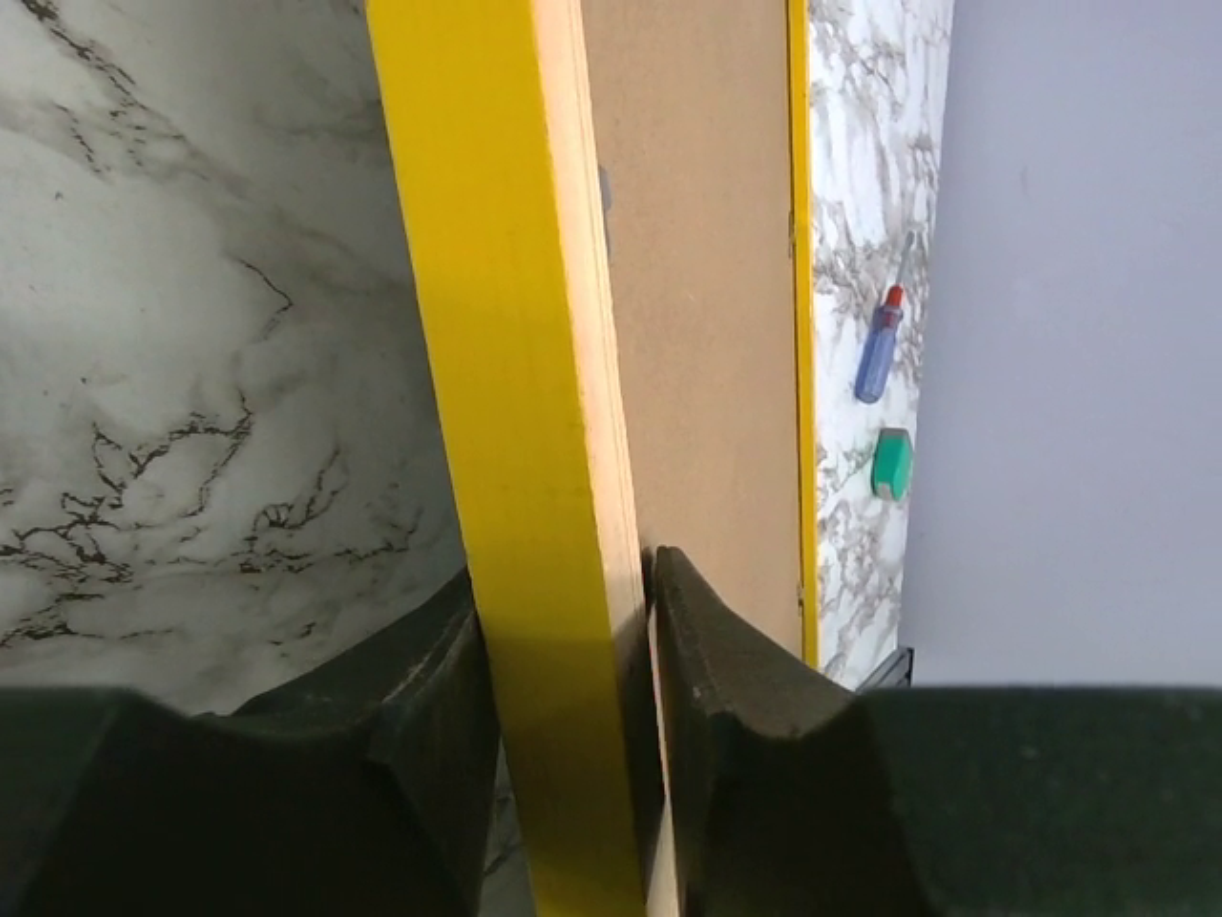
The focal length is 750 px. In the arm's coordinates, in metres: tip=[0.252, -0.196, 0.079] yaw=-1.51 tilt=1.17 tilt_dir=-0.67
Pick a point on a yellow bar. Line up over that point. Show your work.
Yellow bar: pixel (485, 86)
Spot straight below the gripper: (356, 527)
Error right in the picture ≈ -0.053 m, ignoring height (the point only appears right of the landing spot because of the viewpoint)
Error up in the picture ≈ 0.068 m
Picture right, in the arm's axes = (cos(yaw), sin(yaw)) = (cos(-1.51), sin(-1.51)) = (0.061, -0.998)
Picture up, in the arm's axes = (-sin(yaw), cos(yaw)) = (0.998, 0.061)
Move = error right * picture right + error up * picture up = -0.053 * (0.061, -0.998) + 0.068 * (0.998, 0.061) = (0.065, 0.057) m
Goal = tip + move = (0.252, -0.196) + (0.065, 0.057) = (0.317, -0.139) m
Length of the move = sqrt(0.065^2 + 0.057^2) = 0.086 m
Lined up before moving (within 0.02 m)? 0.086 >= 0.02, so no
